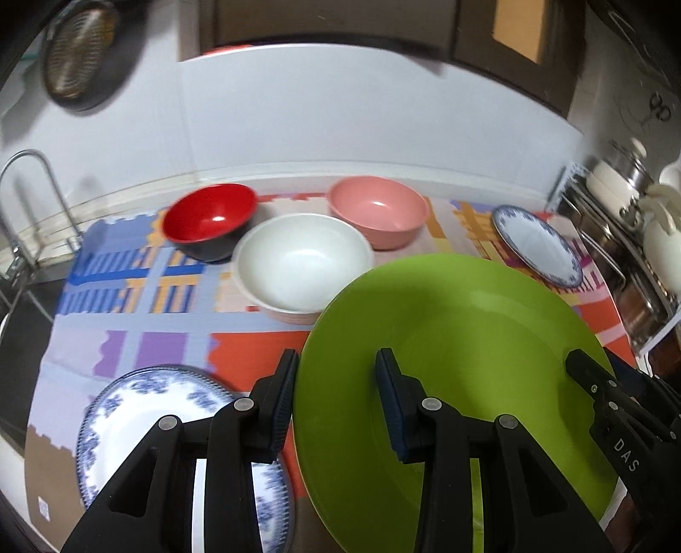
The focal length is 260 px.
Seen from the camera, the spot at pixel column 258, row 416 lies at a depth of 3 inches.
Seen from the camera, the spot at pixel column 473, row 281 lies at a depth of 6 inches.
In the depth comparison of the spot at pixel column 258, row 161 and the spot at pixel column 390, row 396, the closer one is the spot at pixel column 390, row 396.
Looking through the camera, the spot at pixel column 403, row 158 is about 14 inches away.
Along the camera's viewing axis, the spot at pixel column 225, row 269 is 11 inches out.
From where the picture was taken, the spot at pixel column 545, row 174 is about 15 inches away.
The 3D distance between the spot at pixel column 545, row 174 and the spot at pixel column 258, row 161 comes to 22 inches.
